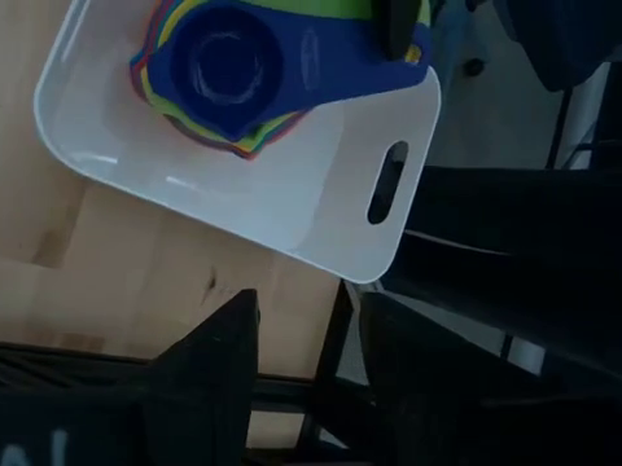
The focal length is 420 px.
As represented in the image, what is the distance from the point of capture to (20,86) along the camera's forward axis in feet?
0.675

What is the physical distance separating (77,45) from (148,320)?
166 mm

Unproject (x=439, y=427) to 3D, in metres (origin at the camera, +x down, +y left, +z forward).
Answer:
(0.031, -0.020, 0.068)

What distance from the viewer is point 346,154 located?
1.093 feet

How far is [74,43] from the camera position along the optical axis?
0.719ft

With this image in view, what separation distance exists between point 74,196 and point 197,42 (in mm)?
111

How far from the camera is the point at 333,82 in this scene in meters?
0.203

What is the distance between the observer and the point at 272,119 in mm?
211

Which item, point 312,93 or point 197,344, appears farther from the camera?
point 312,93

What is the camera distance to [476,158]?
6.297ft

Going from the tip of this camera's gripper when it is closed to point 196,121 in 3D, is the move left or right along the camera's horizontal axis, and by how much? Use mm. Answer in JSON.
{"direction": "left", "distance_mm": 57}

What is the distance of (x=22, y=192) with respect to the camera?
211 millimetres

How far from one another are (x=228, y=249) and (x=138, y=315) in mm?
74

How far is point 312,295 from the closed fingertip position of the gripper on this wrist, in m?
0.230

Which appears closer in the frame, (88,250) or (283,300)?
(88,250)

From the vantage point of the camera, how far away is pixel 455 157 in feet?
6.004

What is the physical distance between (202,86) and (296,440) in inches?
11.00

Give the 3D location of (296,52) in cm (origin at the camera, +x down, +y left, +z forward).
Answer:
(-8.3, 0.7, 19.4)

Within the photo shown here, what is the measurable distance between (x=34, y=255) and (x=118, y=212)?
51 millimetres

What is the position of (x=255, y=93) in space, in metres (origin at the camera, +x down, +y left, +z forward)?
(-0.068, 0.027, 0.204)

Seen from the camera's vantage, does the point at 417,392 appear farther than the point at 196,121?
No

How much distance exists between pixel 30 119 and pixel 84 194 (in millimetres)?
47

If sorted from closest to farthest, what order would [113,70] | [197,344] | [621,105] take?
[197,344] < [113,70] < [621,105]

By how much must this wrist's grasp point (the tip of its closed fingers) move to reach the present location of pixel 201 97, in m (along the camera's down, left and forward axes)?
(-0.087, 0.054, 0.092)

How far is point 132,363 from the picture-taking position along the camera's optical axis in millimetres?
254

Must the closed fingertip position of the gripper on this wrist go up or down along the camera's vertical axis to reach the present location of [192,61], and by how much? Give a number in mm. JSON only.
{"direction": "up", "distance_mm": 103}

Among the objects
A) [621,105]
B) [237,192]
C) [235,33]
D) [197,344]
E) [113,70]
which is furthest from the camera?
[621,105]
